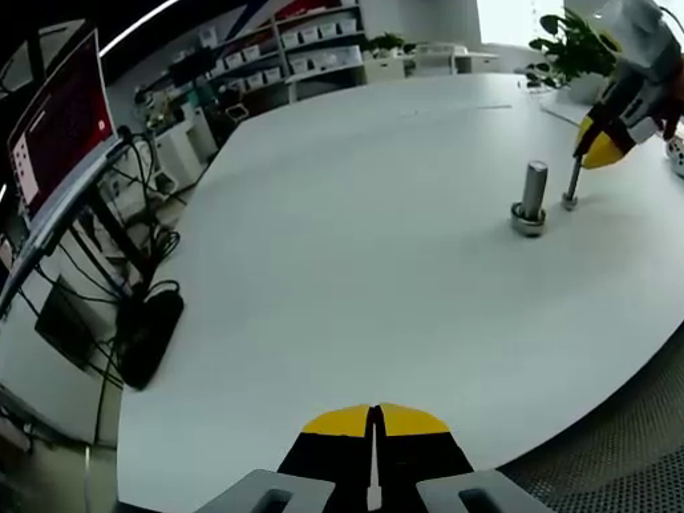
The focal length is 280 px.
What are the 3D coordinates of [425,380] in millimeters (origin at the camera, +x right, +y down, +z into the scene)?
(51, 77, 156)

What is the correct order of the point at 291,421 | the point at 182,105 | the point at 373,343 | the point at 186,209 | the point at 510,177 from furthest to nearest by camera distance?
the point at 182,105, the point at 186,209, the point at 510,177, the point at 373,343, the point at 291,421

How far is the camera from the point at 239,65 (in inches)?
154.07

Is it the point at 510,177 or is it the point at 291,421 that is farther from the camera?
the point at 510,177

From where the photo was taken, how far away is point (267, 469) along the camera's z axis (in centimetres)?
13.5

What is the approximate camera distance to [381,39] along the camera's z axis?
8.191 feet

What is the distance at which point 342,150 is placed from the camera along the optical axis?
451 mm

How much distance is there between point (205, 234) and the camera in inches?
14.43

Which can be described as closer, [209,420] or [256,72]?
[209,420]

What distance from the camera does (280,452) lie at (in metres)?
0.143

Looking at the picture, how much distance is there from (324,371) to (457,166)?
0.297 meters

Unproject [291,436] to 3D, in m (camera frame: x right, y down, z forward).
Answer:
(-0.035, 0.113, 0.150)

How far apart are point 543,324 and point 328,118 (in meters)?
0.655

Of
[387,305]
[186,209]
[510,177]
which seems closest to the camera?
[387,305]

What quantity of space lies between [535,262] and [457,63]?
3.192 m

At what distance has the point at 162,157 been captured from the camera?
272.5 centimetres

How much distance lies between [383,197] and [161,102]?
4.808 m

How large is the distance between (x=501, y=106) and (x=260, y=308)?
665 millimetres

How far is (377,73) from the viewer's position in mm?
2406

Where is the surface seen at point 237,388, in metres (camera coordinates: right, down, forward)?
(-0.081, 0.097, 0.184)

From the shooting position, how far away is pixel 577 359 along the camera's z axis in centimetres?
12.9

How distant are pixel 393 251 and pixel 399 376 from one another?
0.115m

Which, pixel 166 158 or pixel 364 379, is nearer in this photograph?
pixel 364 379
